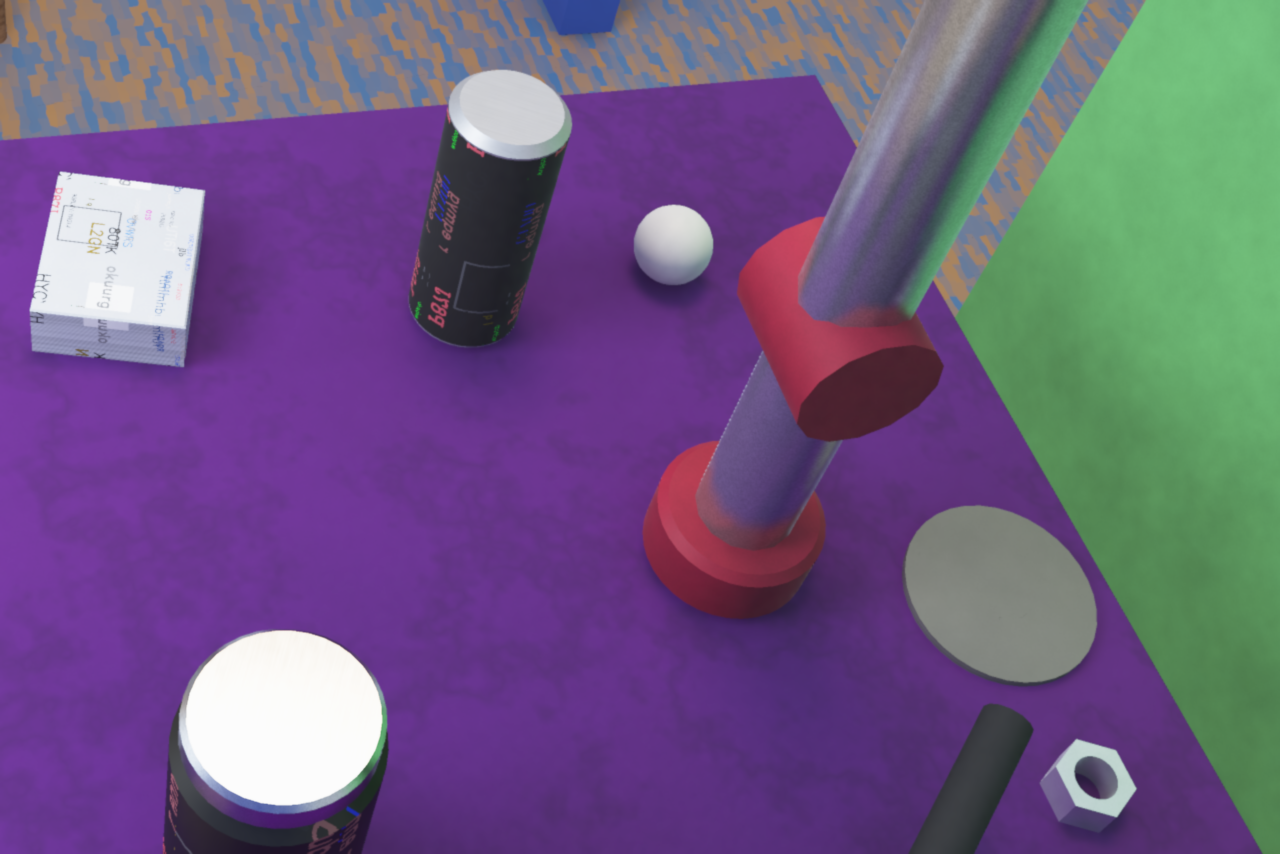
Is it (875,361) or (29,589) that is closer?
(875,361)

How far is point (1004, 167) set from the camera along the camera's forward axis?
2.049 meters

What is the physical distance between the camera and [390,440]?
76.6cm

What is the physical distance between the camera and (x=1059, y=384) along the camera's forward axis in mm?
1206

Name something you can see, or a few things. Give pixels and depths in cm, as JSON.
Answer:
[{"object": "can", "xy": [487, 206], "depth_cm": 72.8}, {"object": "ball", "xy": [673, 245], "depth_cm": 83.4}]

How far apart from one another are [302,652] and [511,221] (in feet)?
0.864

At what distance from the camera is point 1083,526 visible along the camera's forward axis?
120.5 centimetres

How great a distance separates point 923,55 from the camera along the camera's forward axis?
532 millimetres

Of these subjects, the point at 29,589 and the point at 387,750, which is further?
the point at 29,589

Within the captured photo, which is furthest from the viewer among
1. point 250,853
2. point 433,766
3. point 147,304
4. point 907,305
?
point 147,304

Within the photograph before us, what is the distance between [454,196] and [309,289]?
11.2 cm

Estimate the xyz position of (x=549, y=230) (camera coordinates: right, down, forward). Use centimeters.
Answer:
(-4.6, -10.0, 86.7)

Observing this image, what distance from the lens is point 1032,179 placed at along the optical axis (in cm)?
204.8

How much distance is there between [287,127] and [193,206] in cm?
10.2

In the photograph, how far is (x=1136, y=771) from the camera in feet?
2.486

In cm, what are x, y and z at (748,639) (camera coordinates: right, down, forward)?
(4.8, 9.4, 75.0)

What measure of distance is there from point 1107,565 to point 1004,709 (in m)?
0.549

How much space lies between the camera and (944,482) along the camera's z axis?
2.726ft
